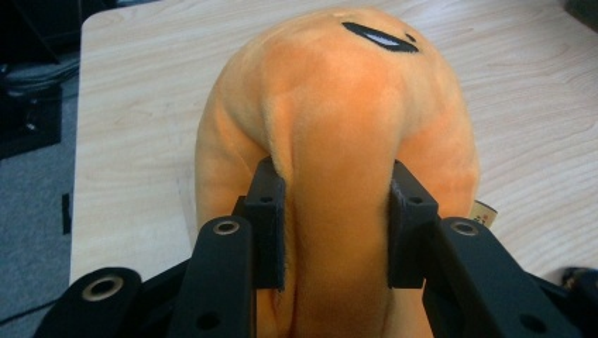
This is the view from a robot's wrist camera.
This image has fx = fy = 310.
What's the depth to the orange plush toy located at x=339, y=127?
roughly 7.9 centimetres
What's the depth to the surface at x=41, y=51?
roughly 124.0 centimetres
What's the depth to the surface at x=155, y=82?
roughly 30.3 centimetres
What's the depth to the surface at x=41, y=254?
roughly 93.0 centimetres
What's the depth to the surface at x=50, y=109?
roughly 120.3 centimetres
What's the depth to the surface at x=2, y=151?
roughly 110.3 centimetres
